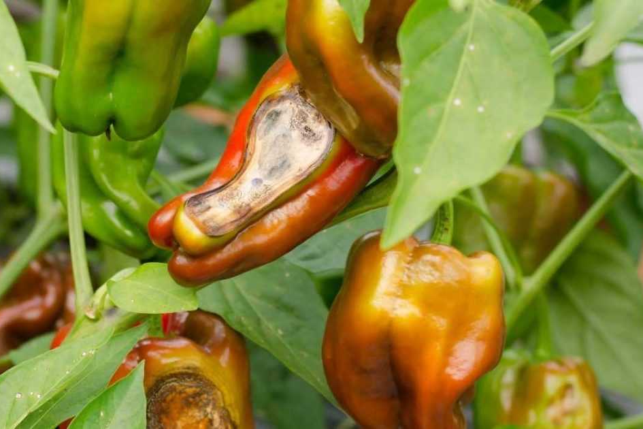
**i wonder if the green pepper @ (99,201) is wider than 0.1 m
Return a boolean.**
False

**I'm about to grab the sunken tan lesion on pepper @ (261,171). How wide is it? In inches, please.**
1.0

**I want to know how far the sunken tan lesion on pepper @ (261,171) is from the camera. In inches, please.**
27.2

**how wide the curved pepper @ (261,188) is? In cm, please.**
4.7

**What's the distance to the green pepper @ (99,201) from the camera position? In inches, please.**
32.5

